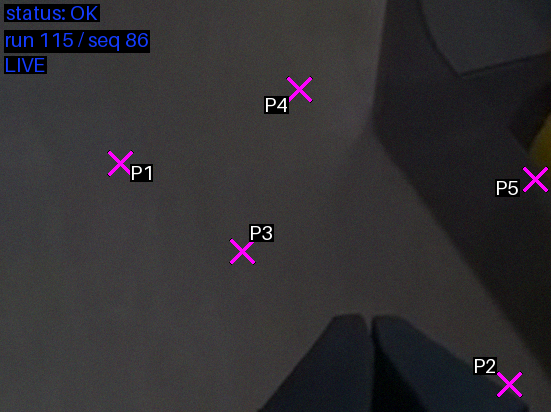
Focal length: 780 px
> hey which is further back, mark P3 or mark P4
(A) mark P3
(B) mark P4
(B) mark P4
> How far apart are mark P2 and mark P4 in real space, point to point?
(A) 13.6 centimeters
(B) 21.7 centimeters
(A) 13.6 centimeters
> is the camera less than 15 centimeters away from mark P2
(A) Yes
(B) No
(B) No
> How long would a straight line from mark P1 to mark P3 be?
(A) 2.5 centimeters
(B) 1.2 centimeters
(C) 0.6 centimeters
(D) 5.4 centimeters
(D) 5.4 centimeters
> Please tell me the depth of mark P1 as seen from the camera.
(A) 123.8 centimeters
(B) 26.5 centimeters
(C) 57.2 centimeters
(B) 26.5 centimeters
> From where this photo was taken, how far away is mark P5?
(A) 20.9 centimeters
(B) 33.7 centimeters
(A) 20.9 centimeters
